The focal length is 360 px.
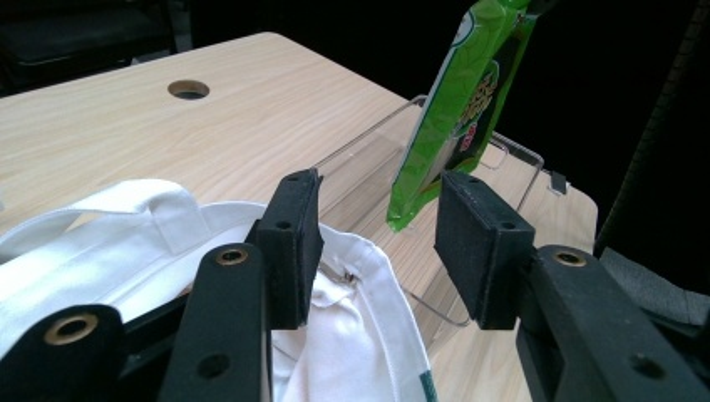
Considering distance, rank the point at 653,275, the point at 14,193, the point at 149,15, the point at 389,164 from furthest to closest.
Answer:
the point at 653,275 → the point at 149,15 → the point at 389,164 → the point at 14,193

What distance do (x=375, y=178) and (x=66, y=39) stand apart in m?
0.891

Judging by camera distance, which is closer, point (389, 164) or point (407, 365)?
point (407, 365)

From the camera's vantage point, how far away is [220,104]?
452 mm

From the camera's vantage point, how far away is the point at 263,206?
0.674 ft

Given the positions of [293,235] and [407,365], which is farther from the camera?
[407,365]

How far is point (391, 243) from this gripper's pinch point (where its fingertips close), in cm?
24.8

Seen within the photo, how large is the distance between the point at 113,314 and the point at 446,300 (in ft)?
0.983

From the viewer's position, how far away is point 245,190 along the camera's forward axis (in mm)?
362

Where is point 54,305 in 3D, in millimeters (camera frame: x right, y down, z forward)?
(-146, 51, 175)

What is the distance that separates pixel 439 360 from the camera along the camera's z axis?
285 mm

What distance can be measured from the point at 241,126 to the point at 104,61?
0.742 meters

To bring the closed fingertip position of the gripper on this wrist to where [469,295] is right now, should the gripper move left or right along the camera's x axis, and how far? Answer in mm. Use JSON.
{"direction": "right", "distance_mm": 19}

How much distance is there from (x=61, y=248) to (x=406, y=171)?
189 millimetres

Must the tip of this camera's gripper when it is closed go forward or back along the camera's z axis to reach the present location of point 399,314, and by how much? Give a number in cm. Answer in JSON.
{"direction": "forward", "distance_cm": 8.5}

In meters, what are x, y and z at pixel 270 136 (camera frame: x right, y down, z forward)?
(-0.100, -0.077, 0.432)

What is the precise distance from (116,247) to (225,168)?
194 mm

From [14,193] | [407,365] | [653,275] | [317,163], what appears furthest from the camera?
[653,275]

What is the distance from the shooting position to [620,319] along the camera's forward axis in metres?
0.058

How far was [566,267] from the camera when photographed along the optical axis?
70mm

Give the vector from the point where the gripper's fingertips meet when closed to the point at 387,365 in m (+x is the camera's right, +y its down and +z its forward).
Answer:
(0.009, 0.085, 0.090)

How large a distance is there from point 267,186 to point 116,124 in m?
0.177

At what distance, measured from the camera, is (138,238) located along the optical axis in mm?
196

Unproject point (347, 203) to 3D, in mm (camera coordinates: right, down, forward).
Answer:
(-8, 2, 384)

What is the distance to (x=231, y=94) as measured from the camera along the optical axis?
1.559ft

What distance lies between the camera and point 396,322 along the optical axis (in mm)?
200

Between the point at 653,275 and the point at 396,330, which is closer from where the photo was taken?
the point at 396,330
